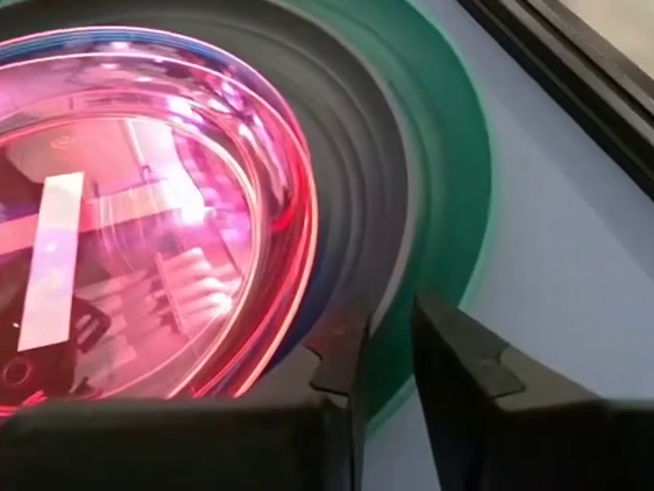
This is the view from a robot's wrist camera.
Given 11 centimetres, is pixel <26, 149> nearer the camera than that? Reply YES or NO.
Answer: NO.
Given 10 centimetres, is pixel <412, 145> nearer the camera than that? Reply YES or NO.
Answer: NO.
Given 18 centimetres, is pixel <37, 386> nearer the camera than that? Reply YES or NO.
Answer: YES.
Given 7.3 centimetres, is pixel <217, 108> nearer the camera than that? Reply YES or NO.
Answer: NO.
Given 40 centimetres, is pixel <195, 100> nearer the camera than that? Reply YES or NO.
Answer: YES.
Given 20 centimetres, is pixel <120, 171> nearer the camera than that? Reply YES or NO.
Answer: YES.
